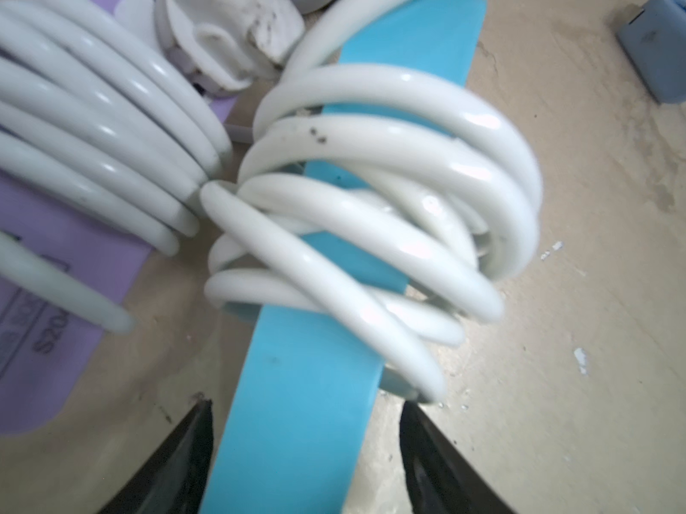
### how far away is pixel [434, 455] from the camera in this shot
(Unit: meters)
Its depth is about 0.077 m.

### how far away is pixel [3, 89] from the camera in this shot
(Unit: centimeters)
Close to 5.3 cm.

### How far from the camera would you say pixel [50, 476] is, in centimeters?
Roughly 9.5 cm from the viewpoint.

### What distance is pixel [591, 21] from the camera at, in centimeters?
The depth is 19.9 cm.

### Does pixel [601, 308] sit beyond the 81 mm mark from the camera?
yes

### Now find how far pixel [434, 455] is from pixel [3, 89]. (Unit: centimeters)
I'd say 12.8 cm.

